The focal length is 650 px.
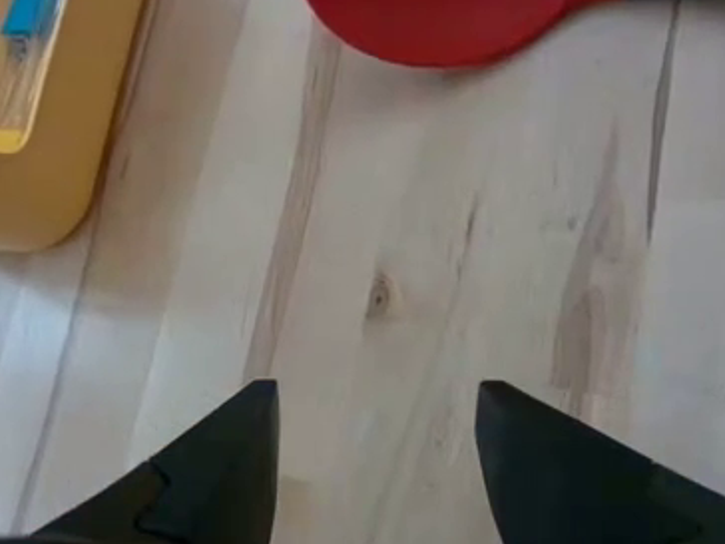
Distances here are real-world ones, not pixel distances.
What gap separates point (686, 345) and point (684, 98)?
0.079 meters

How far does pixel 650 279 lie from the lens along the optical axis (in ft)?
0.657

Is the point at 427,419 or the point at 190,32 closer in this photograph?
the point at 427,419

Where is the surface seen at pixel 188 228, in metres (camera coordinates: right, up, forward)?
(-0.074, 0.018, 0.270)

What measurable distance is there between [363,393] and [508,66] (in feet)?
0.418

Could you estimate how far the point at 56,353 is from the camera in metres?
0.277

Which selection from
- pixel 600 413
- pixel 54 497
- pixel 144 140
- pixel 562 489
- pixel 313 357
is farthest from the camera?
pixel 144 140

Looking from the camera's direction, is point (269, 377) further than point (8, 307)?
No

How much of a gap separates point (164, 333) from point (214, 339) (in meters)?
0.025

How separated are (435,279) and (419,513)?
0.077m

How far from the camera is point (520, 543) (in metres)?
0.089

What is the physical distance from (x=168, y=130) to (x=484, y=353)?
17.5 centimetres

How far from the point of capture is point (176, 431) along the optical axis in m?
0.244

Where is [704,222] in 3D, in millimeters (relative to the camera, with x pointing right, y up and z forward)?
(102, 15, 200)

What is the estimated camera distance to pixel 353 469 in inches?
8.47

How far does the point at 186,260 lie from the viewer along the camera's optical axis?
265 mm

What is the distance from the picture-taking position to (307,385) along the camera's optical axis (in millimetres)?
230

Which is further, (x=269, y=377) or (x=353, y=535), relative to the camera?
(x=269, y=377)

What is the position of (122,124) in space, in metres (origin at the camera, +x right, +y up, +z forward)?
(-0.114, 0.070, 0.301)

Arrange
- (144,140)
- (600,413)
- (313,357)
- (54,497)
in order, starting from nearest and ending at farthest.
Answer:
(600,413) → (313,357) → (54,497) → (144,140)

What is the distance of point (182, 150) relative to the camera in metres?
0.283

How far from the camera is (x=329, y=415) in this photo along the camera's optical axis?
224 millimetres

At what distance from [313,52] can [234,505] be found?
23.3 centimetres
